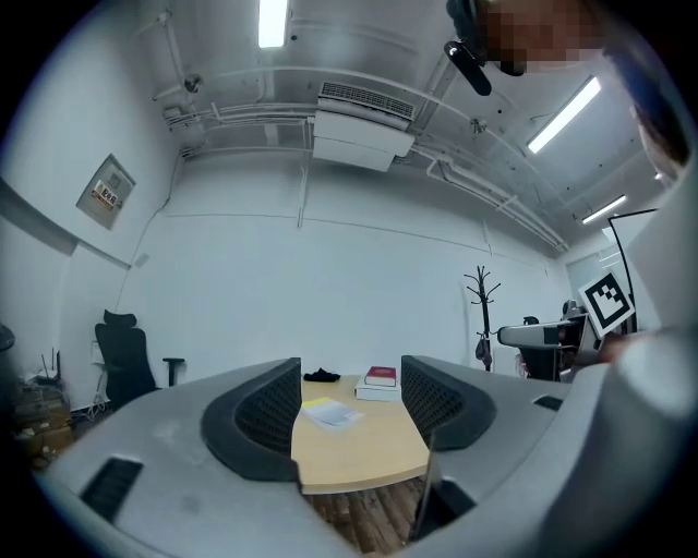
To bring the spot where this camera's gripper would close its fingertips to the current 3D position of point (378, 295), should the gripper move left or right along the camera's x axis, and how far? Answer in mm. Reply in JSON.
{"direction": "right", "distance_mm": 224}

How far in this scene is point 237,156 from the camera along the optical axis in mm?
1491

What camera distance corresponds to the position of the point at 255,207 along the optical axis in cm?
141.6

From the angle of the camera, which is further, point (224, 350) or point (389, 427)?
point (224, 350)

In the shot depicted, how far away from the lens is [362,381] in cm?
85.5

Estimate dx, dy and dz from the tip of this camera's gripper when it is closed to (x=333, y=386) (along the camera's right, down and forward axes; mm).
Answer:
(-132, 631, 819)

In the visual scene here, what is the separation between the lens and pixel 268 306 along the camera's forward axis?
1.21 metres

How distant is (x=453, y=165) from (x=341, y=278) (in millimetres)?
1752

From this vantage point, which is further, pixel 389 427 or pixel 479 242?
pixel 479 242

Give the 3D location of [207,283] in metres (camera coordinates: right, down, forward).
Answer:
(-1.233, 0.047, 1.136)

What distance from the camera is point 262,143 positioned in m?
1.51

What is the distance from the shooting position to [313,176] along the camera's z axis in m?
1.68

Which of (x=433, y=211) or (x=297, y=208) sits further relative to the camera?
(x=433, y=211)

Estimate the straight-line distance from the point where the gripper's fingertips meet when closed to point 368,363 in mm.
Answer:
1321

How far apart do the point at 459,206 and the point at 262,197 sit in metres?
2.63

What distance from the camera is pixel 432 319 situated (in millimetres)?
1491

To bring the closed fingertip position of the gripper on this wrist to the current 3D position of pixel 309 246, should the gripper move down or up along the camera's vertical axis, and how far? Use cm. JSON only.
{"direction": "up", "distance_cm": 33.5}

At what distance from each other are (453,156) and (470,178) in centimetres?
42.4

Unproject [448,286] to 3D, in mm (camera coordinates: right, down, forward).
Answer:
(1044, 84, 1645)

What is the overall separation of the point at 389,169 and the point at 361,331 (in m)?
2.10

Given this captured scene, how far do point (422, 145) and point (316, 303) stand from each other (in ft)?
6.40

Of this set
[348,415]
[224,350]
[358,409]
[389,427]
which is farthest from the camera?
[224,350]

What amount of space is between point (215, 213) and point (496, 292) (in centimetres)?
348.5

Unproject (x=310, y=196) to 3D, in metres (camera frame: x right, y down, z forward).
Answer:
(-0.442, -0.852, 1.583)

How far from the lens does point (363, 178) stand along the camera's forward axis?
182.4 centimetres

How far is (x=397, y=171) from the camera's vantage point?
6.608ft

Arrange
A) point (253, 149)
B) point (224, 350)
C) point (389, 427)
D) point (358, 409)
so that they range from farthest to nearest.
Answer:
point (253, 149) → point (224, 350) → point (358, 409) → point (389, 427)
